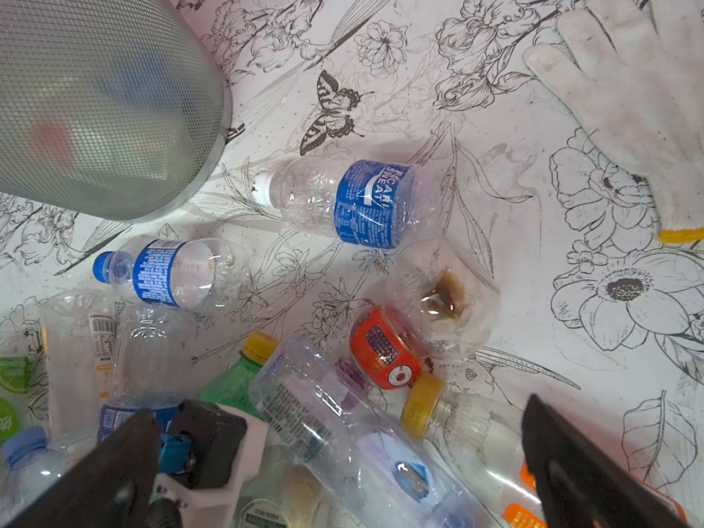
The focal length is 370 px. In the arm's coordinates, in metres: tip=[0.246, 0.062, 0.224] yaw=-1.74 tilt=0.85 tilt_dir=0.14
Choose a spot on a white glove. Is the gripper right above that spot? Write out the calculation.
White glove: pixel (669, 93)
Spot straight below the gripper: (426, 385)
Gap right in the image ≈ 0.195 m
Gap up in the image ≈ 0.199 m
Image right, in the arm's axes = (cos(yaw), sin(yaw)) = (cos(-1.74), sin(-1.74)) = (-0.168, -0.986)
Image up, in the arm's axes = (-sin(yaw), cos(yaw)) = (0.986, -0.168)
Move = gap right × image right + gap up × image up = 0.195 × (-0.168, -0.986) + 0.199 × (0.986, -0.168) = (0.163, -0.226) m
New position = tip + move = (0.246, 0.062) + (0.163, -0.226) = (0.409, -0.164) m
Length of the move = √(0.163² + (-0.226)²) = 0.279 m
Lined up (within 0.02 m)? 0.279 ≥ 0.02, so no
